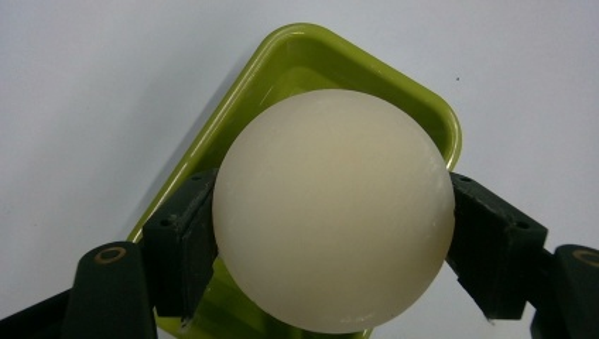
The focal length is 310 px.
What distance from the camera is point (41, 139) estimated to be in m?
0.145

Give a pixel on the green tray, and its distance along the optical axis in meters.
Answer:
(211, 141), 0.120 meters

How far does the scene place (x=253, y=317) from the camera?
0.130 metres

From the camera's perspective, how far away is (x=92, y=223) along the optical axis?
0.141 m

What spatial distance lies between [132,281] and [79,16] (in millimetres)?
163

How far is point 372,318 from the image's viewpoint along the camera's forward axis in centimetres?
7.6

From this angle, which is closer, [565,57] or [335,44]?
[335,44]

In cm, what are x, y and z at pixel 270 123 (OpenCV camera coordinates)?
(-0.8, -1.2, 7.9)

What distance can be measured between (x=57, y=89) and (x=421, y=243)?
176mm

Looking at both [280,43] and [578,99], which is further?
[578,99]

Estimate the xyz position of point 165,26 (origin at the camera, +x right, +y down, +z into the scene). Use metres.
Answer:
(-0.070, -0.075, 0.160)

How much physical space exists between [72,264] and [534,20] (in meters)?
0.281

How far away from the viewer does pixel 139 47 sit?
0.157 metres

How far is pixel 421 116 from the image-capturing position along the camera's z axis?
13.5cm

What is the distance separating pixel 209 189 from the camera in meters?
0.085

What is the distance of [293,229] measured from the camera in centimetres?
7.4

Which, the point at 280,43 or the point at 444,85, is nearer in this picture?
the point at 280,43

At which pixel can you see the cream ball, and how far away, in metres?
(332, 212), 0.073 metres

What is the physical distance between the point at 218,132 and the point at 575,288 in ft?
0.364
